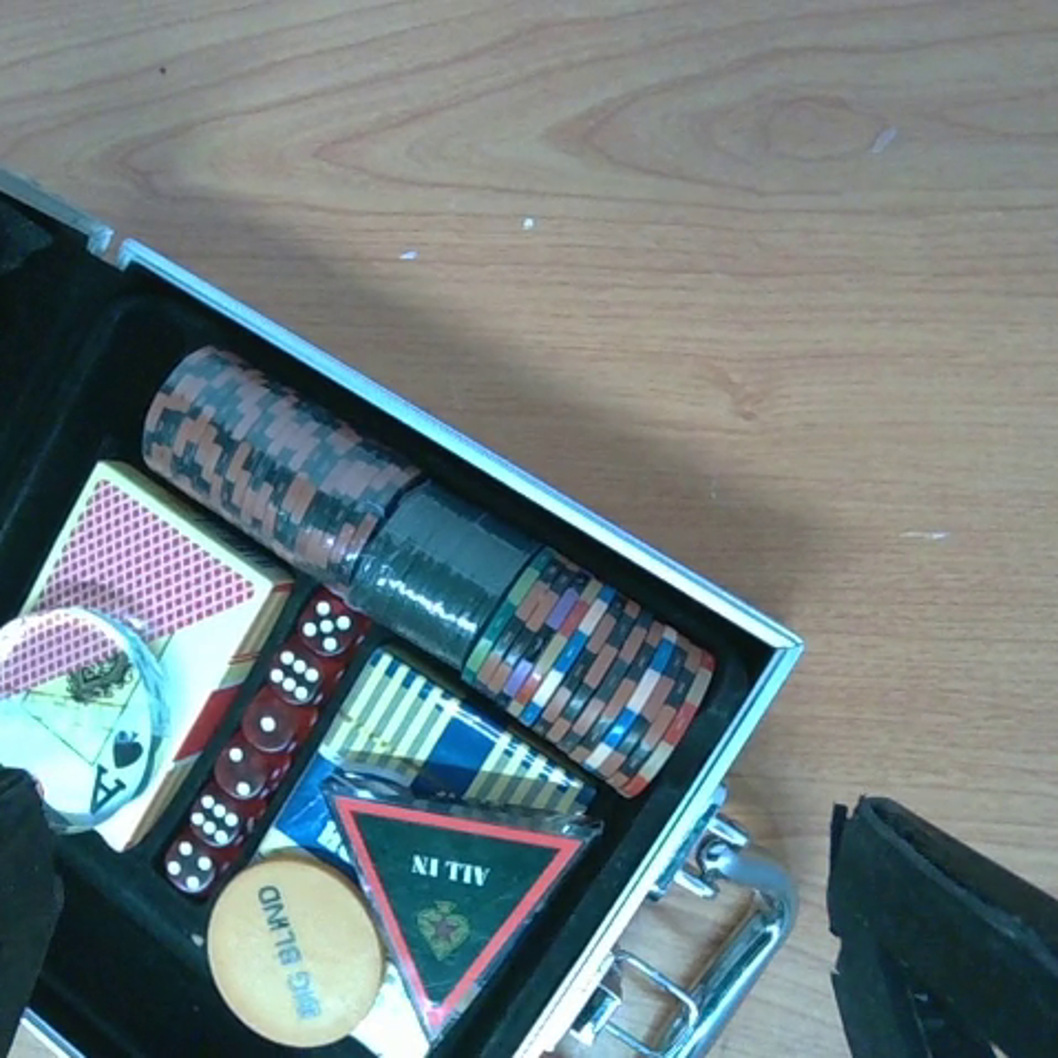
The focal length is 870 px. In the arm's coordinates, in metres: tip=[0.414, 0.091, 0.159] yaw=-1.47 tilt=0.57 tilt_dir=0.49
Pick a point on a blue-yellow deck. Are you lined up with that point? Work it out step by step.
Blue-yellow deck: at (438, 741)
Where the gripper would land: (560, 687)
Gap right in the image ≈ -0.032 m
Gap up in the image ≈ -0.017 m
Image right, in the arm's axes = (cos(yaw), sin(yaw)) = (cos(-1.47), sin(-1.47)) = (0.101, -0.995)
Image up, in the arm's axes = (-sin(yaw), cos(yaw)) = (0.995, 0.101)
Move = gap right × image right + gap up × image up = -0.032 × (0.101, -0.995) + (-0.017) × (0.995, 0.101) = (-0.020, 0.030) m
New position = tip + move = (0.414, 0.091) + (-0.020, 0.030) = (0.394, 0.121) m
Distance to move = √((-0.020)² + 0.030²) = 0.036 m
Lined up (within 0.02 m)? 0.036 ≥ 0.02, so no
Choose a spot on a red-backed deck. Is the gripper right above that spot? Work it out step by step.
Red-backed deck: at (164, 584)
Where the gripper would land: (560, 687)
Gap right in the image ≈ -0.108 m
Gap up in the image ≈ 0.022 m
Image right, in the arm's axes = (cos(yaw), sin(yaw)) = (cos(-1.47), sin(-1.47)) = (0.101, -0.995)
Image up, in the arm's axes = (-sin(yaw), cos(yaw)) = (0.995, 0.101)
Move = gap right × image right + gap up × image up = -0.108 × (0.101, -0.995) + 0.022 × (0.995, 0.101) = (0.011, 0.110) m
New position = tip + move = (0.414, 0.091) + (0.011, 0.110) = (0.425, 0.201) m
Distance to move = √(0.011² + 0.110²) = 0.111 m
Lined up (within 0.02 m)? 0.111 ≥ 0.02, so no
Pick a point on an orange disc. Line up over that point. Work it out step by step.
Orange disc: at (294, 950)
Where the gripper would land: (560, 687)
Gap right in the image ≈ -0.070 m
Gap up in the image ≈ -0.071 m
Image right, in the arm's axes = (cos(yaw), sin(yaw)) = (cos(-1.47), sin(-1.47)) = (0.101, -0.995)
Image up, in the arm's axes = (-sin(yaw), cos(yaw)) = (0.995, 0.101)
Move = gap right × image right + gap up × image up = -0.070 × (0.101, -0.995) + (-0.071) × (0.995, 0.101) = (-0.078, 0.062) m
New position = tip + move = (0.414, 0.091) + (-0.078, 0.062) = (0.336, 0.153) m
Distance to move = √((-0.078)² + 0.062²) = 0.100 m
Lined up to begin with (within 0.02 m)? 0.100 ≥ 0.02, so no
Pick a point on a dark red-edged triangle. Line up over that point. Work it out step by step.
Dark red-edged triangle: at (447, 873)
Where the gripper would land: (560, 687)
Gap right in the image ≈ -0.029 m
Gap up in the image ≈ -0.046 m
Image right, in the arm's axes = (cos(yaw), sin(yaw)) = (cos(-1.47), sin(-1.47)) = (0.101, -0.995)
Image up, in the arm's axes = (-sin(yaw), cos(yaw)) = (0.995, 0.101)
Move = gap right × image right + gap up × image up = -0.029 × (0.101, -0.995) + (-0.046) × (0.995, 0.101) = (-0.049, 0.024) m
New position = tip + move = (0.414, 0.091) + (-0.049, 0.024) = (0.365, 0.115) m
Distance to move = √((-0.049)² + 0.024²) = 0.055 m
Lined up to begin with (within 0.02 m)? 0.055 ≥ 0.02, so no
